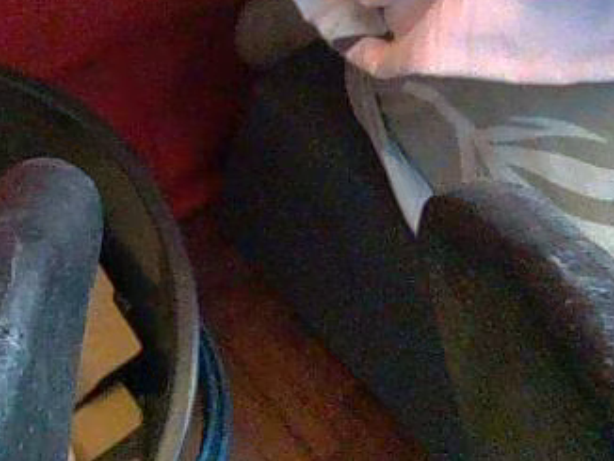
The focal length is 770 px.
camera depth of point column 356, row 433 ... 61.3 cm
point column 130, row 42 depth (from camera) ... 45.0 cm
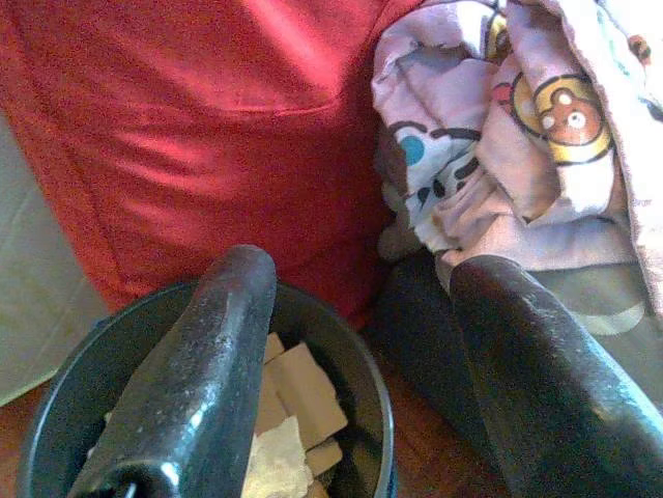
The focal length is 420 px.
camera depth of point column 379, row 176 ... 50.7 cm
point column 555, row 52 depth (from camera) ... 31.4 cm
